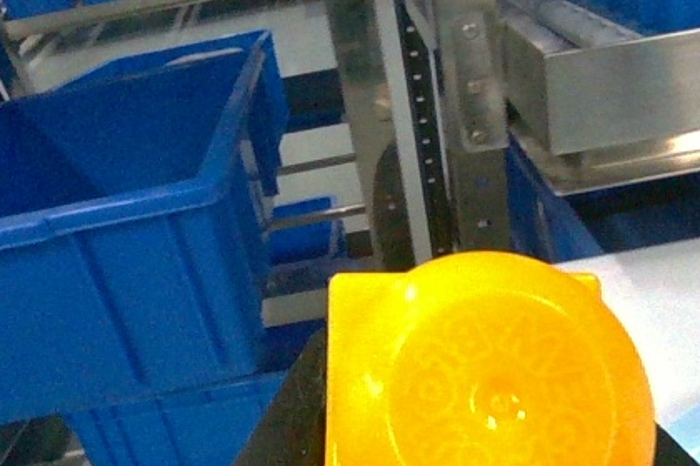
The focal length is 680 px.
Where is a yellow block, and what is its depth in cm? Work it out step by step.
Position in the image: (489, 455)
Edges: (327, 422), (654, 422)
Size in pixels = 654 - 327 = 327 px
True size ≈ 3.2 cm
Distance = focal length × true size / size in pixels = 680 × 3.2 / 327 = 6.7 cm
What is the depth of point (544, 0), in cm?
59.9
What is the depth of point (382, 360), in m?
0.065
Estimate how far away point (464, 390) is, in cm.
6.3
